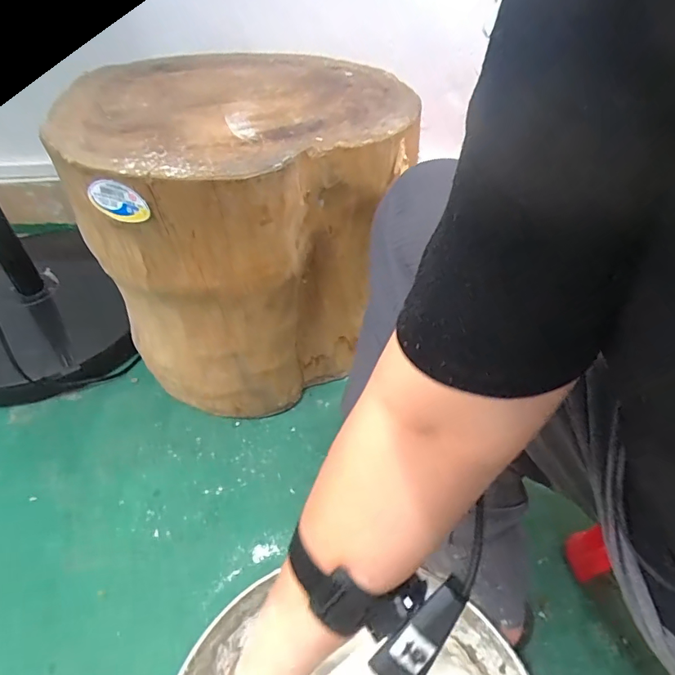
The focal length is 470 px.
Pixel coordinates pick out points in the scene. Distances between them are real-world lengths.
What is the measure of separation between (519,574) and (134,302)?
1.796 ft

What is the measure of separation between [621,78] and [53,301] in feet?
2.691

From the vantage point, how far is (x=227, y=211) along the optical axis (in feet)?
1.429

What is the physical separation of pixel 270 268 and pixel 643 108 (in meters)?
0.355

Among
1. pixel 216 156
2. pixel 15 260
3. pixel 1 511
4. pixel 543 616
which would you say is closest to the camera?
pixel 216 156

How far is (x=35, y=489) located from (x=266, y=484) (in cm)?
29.1

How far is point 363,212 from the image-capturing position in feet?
1.747

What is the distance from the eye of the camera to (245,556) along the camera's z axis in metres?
0.537

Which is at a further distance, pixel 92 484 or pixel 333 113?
pixel 92 484

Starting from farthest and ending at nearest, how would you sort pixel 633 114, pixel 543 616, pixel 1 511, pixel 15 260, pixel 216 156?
pixel 15 260, pixel 1 511, pixel 543 616, pixel 216 156, pixel 633 114

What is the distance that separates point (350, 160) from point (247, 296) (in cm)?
18.3

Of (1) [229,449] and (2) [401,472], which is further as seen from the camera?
(1) [229,449]

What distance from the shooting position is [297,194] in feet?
1.558

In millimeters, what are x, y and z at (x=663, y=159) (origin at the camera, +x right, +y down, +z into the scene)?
(174, -95, 248)

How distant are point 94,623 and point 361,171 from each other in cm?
54.7

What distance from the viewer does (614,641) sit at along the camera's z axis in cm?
48.4

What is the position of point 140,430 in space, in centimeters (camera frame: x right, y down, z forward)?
(-27.2, 12.8, 64.4)

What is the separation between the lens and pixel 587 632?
1.607ft

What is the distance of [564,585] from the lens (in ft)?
1.717

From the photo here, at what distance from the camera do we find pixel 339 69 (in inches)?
24.94

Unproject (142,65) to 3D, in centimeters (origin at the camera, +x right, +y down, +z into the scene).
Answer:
(-24.5, -34.2, 58.7)

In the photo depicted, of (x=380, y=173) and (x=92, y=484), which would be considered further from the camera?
(x=92, y=484)

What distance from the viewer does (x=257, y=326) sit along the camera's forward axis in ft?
1.839
